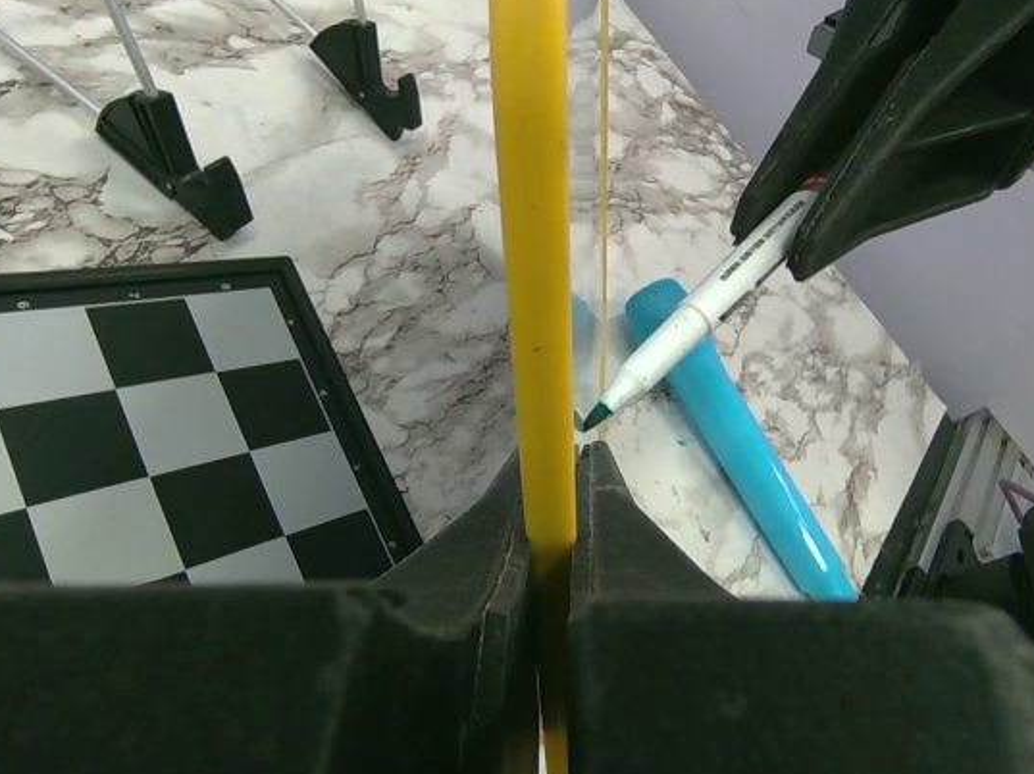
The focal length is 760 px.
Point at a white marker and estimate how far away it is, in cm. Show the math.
Location: (753, 260)
Edge pixels: (585, 428), (818, 195)
Apparent span = √((818 − 585)² + (428 − 195)²) = 330 px
Physical span ≈ 7.7 cm
Depth = focal length × physical span / apparent span = 760 × 7.7 / 330 = 17.7 cm
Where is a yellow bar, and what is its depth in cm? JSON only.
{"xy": [547, 443], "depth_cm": 8.4}
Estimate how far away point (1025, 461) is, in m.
0.796
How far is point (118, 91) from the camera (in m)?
0.356
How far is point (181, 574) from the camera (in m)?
0.251
